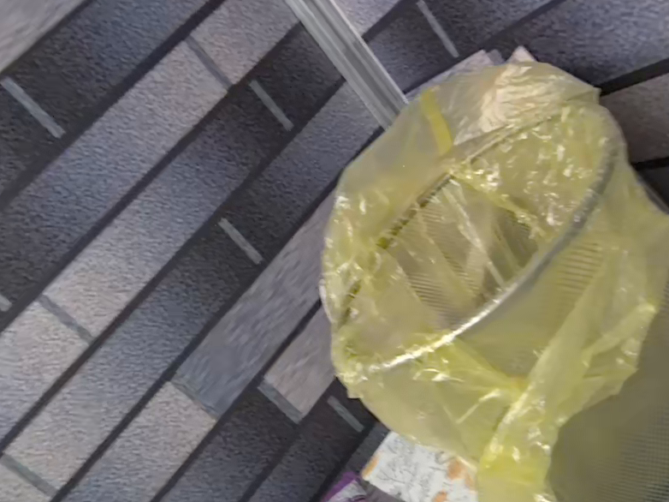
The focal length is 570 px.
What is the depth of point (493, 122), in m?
0.464
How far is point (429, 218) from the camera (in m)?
0.509
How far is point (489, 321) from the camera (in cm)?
30.8
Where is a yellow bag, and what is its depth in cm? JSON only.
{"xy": [502, 242], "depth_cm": 50.7}
